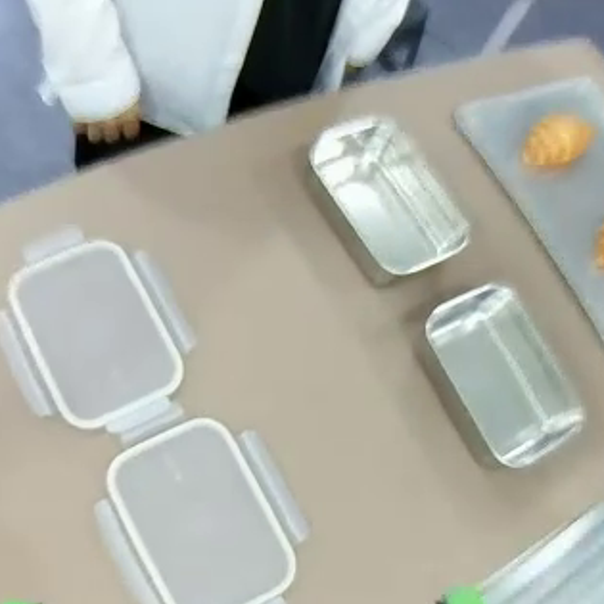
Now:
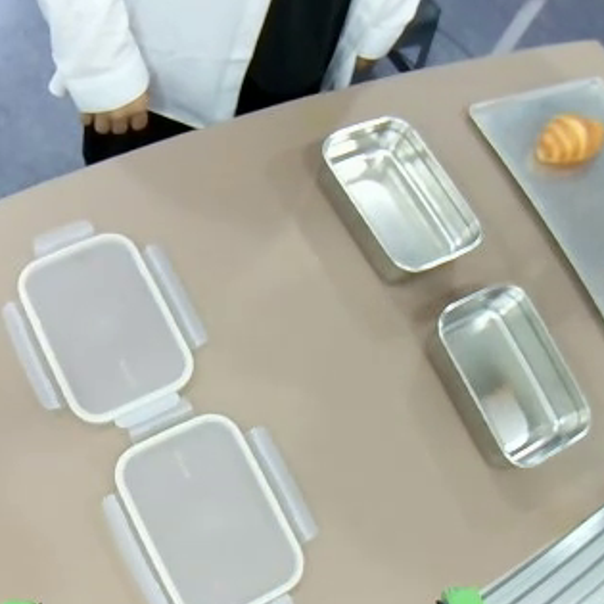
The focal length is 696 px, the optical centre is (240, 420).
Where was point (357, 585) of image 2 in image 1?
[349, 587]
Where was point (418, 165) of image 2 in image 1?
[404, 169]
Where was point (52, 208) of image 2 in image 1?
[42, 215]
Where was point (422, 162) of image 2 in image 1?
[408, 165]
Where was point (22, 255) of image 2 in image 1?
[12, 263]
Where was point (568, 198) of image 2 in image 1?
[555, 199]
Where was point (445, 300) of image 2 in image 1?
[433, 302]
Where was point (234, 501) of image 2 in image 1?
[226, 504]
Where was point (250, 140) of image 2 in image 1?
[239, 146]
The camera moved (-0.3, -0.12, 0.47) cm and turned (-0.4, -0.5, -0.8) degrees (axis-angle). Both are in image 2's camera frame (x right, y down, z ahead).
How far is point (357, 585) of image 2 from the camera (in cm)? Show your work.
Match in image 1: (349, 587)
Lens distortion: small
Corrected for the turn = (349, 587) rotated by (0.4, 0.5, 0.8) degrees = (353, 584)
Disparity in x = 353 - 357 = -4 px, too small to triangulate
Depth ≈ 65.9 cm
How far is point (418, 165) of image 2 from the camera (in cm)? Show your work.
Match in image 1: (404, 169)
Lens distortion: too large to triangulate
Depth ≈ 76.2 cm
